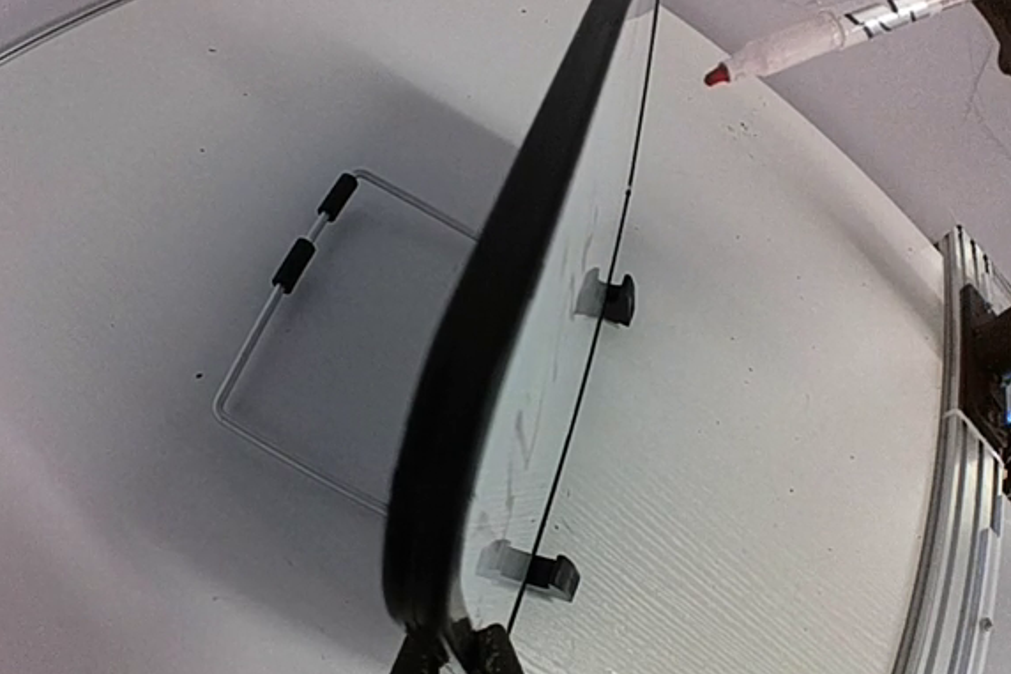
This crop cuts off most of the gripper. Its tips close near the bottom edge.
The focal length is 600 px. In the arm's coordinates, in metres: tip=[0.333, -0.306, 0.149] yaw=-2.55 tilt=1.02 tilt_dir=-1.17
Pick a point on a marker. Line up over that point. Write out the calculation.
Marker: at (904, 13)
Spot straight below the gripper: (358, 657)
Error right in the image ≈ 0.079 m
Error up in the image ≈ 0.109 m
Image right, in the arm's axes = (cos(yaw), sin(yaw)) = (cos(-2.55), sin(-2.55)) = (-0.830, -0.558)
Image up, in the arm's axes = (-sin(yaw), cos(yaw)) = (0.558, -0.830)
Move = error right × image right + error up × image up = 0.079 × (-0.830, -0.558) + 0.109 × (0.558, -0.830) = (-0.005, -0.135) m
New position = tip + move = (0.333, -0.306) + (-0.005, -0.135) = (0.328, -0.441) m
Distance to move = √((-0.005)² + (-0.135)²) = 0.135 m
Lined up to begin with (within 0.02 m)? 0.135 ≥ 0.02, so no
